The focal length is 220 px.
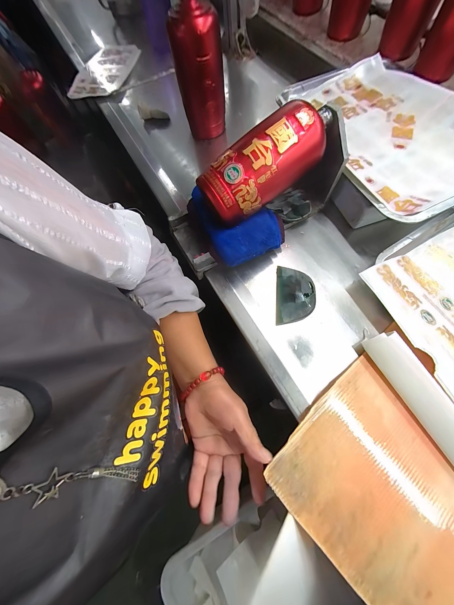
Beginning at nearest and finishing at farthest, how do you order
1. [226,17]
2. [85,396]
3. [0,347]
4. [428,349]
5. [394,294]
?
1. [0,347]
2. [85,396]
3. [428,349]
4. [394,294]
5. [226,17]

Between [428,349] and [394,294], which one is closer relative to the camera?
[428,349]

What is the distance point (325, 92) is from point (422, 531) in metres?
0.662

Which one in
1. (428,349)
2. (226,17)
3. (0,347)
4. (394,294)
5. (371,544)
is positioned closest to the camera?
(0,347)

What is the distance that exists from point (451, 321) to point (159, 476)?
1.323 ft

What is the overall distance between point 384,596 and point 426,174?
1.698ft

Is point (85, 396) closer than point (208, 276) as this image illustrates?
Yes

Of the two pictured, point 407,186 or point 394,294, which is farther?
point 407,186

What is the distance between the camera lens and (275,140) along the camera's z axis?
0.255m

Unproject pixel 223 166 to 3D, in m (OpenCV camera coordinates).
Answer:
(-0.003, -0.164, 0.264)

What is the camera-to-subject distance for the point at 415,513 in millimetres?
217

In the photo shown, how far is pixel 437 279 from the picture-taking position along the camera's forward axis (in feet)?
1.034

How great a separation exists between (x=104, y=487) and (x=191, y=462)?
124mm

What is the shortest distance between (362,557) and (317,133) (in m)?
0.455

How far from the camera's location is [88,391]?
5.95 inches

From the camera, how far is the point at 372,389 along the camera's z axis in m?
0.264

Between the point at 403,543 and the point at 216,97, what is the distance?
0.675 metres

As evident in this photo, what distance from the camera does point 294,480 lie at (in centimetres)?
23.3

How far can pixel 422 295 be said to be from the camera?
29.8cm

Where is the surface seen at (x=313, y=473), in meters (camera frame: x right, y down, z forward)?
(0.095, 0.185, 0.235)

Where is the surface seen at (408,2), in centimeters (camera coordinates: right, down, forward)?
(35.6, -58.6, 41.6)

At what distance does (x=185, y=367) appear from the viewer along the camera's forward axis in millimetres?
288

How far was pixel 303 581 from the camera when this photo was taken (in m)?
0.625
